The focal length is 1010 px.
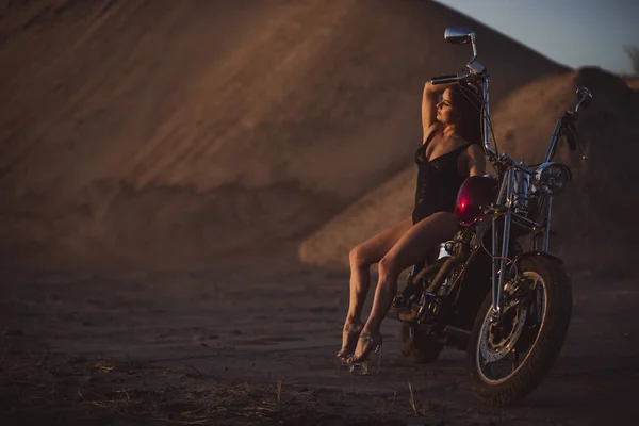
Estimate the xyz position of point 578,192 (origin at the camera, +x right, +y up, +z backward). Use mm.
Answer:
(3868, 310, -15133)

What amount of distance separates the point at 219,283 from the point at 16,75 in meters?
18.3

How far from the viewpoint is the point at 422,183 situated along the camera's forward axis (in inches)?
230

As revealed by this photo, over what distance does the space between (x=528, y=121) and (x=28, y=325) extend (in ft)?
34.4

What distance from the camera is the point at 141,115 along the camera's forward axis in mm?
26266

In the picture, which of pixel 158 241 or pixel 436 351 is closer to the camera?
pixel 436 351

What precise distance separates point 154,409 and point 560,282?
1.83m

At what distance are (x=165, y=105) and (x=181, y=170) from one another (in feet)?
18.2

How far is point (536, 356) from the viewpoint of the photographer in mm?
4289

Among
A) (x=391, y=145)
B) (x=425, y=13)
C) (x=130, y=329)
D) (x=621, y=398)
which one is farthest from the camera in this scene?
(x=425, y=13)

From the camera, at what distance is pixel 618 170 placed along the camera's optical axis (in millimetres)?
15500

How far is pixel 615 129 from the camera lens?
53.5 feet

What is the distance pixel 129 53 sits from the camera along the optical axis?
29.6m

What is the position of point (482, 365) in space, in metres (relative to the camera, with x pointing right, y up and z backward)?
(0.77, -0.72, -4.75)

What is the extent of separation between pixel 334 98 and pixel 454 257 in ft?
54.4

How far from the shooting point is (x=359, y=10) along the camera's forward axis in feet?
80.7

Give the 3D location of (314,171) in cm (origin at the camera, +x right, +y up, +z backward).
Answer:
(-10, 81, -2016)

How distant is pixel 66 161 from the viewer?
25.1m

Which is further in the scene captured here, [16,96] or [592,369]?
[16,96]

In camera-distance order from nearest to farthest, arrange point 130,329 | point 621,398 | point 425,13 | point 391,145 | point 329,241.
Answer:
1. point 621,398
2. point 130,329
3. point 329,241
4. point 391,145
5. point 425,13

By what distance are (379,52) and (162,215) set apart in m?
6.42

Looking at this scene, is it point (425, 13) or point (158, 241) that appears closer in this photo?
point (158, 241)

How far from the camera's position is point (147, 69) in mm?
28422
